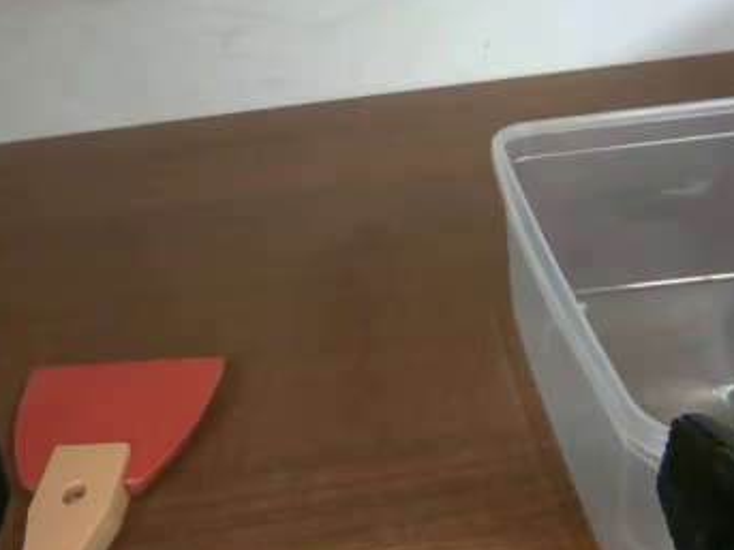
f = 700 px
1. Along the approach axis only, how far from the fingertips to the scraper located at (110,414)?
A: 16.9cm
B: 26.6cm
A
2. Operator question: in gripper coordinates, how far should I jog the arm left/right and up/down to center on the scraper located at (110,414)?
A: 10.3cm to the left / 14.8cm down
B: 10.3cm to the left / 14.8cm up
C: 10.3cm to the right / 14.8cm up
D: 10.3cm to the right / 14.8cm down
A
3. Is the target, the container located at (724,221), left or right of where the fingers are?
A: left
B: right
B
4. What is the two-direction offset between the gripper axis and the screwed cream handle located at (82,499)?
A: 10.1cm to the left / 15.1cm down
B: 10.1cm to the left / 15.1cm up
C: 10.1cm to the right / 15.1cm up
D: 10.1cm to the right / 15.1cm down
A
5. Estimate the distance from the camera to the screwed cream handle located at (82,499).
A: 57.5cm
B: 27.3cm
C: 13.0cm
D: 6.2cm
B
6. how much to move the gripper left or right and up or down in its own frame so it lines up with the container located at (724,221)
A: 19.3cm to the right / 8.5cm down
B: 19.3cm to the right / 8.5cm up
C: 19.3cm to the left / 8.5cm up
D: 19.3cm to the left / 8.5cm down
A
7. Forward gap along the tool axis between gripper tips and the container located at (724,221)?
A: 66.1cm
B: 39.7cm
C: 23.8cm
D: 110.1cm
C
